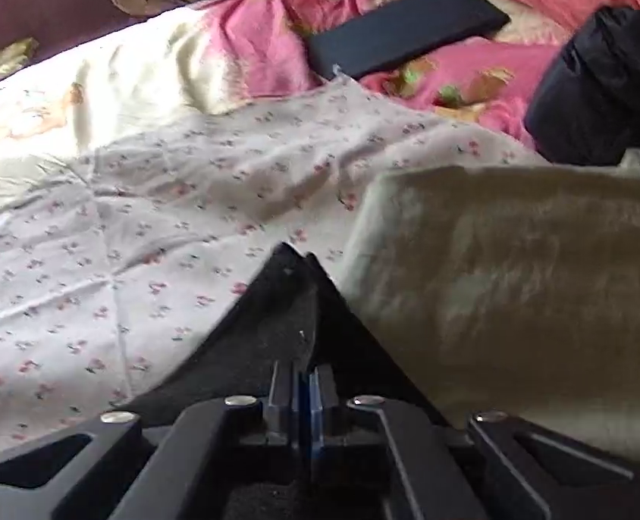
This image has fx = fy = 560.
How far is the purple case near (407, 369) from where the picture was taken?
Not in frame.
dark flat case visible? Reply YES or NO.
YES.
